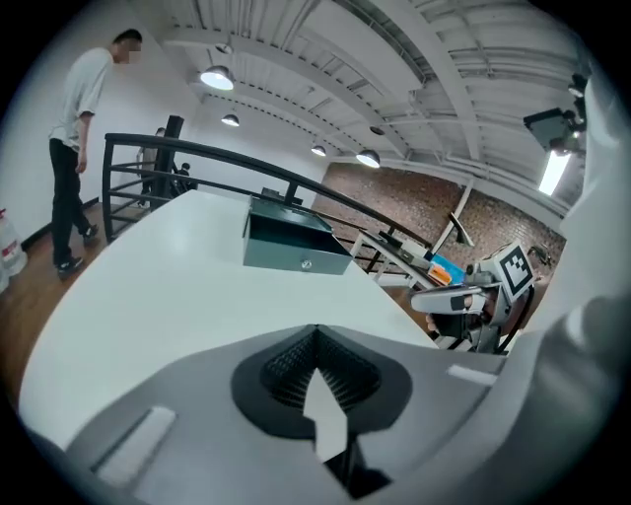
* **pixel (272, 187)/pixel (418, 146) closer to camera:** pixel (418, 146)
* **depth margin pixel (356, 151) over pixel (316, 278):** 3.94 m
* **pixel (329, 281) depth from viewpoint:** 0.33 m
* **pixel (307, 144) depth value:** 4.74 m
